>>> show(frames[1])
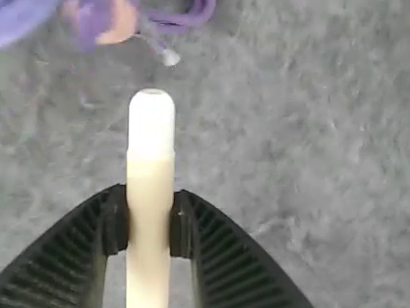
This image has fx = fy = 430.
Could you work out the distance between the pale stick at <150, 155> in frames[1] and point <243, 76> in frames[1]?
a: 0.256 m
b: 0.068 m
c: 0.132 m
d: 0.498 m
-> c: 0.132 m
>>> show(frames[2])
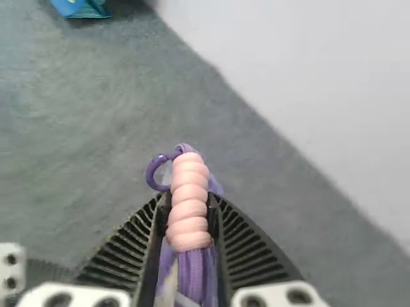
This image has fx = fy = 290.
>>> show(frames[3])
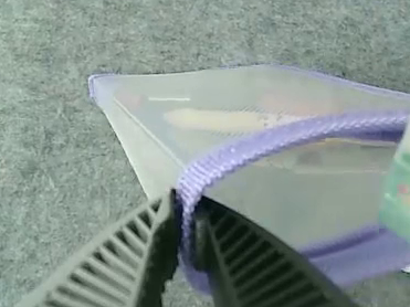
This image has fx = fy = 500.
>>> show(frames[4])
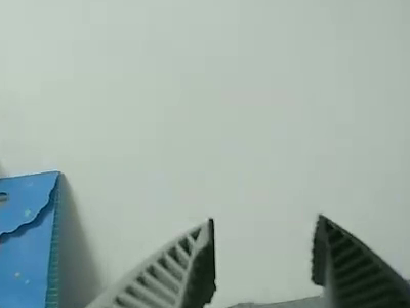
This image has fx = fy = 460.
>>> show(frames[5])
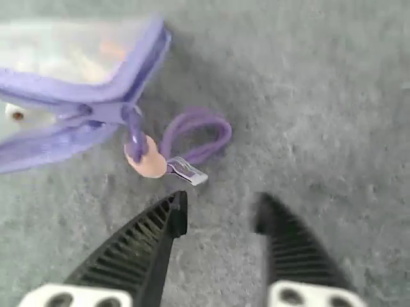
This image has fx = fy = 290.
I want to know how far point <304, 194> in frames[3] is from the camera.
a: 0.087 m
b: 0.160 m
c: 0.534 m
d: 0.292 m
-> d: 0.292 m
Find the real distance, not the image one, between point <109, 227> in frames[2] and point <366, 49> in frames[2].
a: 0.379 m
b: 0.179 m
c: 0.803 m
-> a: 0.379 m
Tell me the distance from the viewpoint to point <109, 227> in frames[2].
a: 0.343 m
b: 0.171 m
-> a: 0.343 m
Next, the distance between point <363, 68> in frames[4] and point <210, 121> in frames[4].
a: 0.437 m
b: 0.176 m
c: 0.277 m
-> b: 0.176 m
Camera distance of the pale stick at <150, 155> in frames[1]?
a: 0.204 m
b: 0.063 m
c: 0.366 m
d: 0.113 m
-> d: 0.113 m
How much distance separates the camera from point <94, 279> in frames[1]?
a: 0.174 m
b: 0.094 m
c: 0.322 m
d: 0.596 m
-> b: 0.094 m
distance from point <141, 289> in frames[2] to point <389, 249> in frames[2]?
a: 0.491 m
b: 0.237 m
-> a: 0.491 m
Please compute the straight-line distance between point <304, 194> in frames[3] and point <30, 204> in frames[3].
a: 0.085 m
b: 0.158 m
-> b: 0.158 m
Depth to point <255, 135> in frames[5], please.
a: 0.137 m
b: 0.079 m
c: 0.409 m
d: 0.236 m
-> d: 0.236 m
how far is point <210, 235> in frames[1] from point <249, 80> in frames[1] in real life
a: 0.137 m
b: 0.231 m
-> a: 0.137 m
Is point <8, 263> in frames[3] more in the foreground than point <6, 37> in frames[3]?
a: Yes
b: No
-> a: Yes
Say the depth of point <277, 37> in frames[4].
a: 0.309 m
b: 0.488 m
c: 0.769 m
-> b: 0.488 m
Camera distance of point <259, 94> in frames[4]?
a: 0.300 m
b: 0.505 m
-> b: 0.505 m
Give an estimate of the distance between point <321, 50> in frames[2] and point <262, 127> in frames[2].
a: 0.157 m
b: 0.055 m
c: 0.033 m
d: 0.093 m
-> a: 0.157 m
